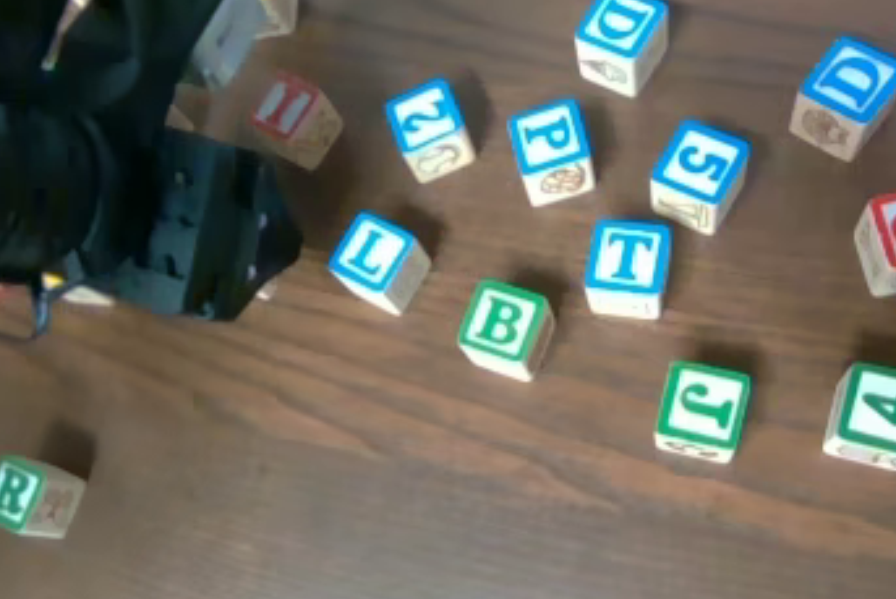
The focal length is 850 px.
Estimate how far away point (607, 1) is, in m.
0.366
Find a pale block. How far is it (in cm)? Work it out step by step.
Location: (620, 37)
Opposite edges: (583, 22), (662, 56)
Apparent span = √((662 − 583)² + (56 − 22)²) = 86 px
True span ≈ 3.8 cm
Distance = focal length × true span / apparent span = 850 × 3.8 / 86 = 37.6 cm
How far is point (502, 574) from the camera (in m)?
0.353
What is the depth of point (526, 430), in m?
0.365
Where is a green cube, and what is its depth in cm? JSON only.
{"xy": [881, 419], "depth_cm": 30.1}
